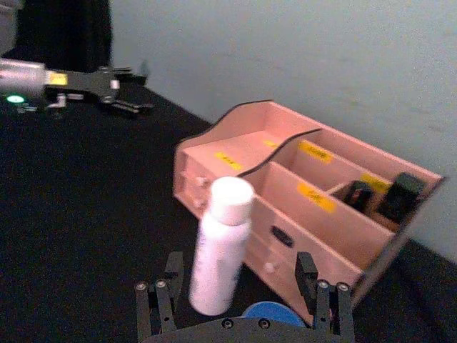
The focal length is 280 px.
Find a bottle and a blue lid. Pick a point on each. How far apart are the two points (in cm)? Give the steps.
Bottle: pixel (222, 246), depth ≈ 22.7 cm
Blue lid: pixel (268, 311), depth ≈ 23.7 cm
Offset across the image ≈ 7.0 cm
Depth offset = 23.7 − 22.7 = 1.0 cm
Straight-line distance = √(offset across the image² + depth offset²) = √(7.0² + 1.0²) = 7.1 cm
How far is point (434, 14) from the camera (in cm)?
35.6
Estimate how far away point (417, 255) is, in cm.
40.4
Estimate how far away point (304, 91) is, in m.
0.517
